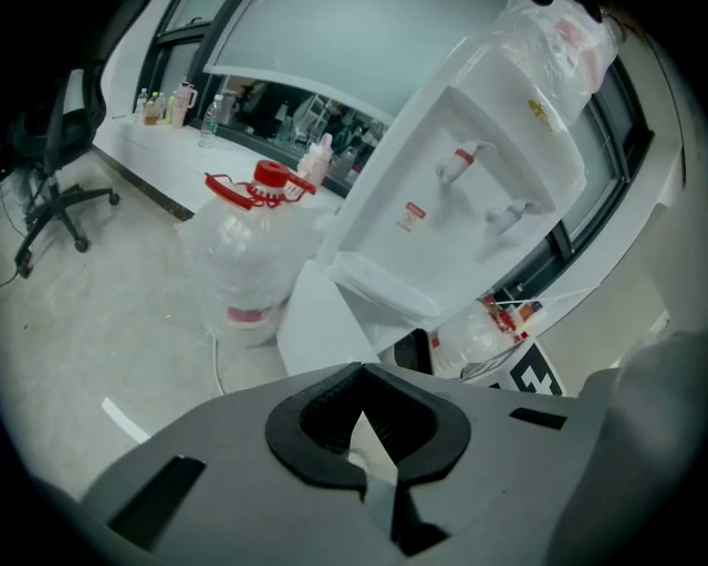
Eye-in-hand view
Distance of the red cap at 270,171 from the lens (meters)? 0.231 meters.
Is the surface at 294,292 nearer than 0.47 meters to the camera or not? Yes.
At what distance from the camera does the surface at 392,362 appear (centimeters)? 46.8 centimeters.
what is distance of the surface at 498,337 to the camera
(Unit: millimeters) 454 millimeters.
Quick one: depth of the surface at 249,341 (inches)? 16.8 inches.
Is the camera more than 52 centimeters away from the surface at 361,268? No.
